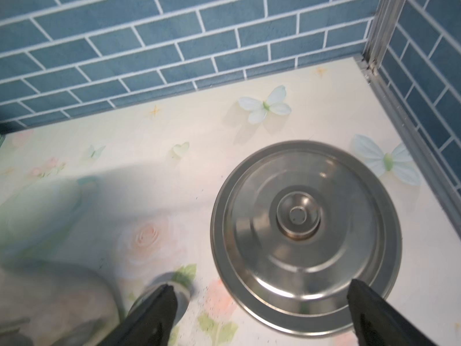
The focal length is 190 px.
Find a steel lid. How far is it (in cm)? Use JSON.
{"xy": [306, 225], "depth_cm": 27.0}
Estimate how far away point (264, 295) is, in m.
0.25
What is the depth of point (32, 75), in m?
0.43
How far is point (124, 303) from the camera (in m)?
0.27
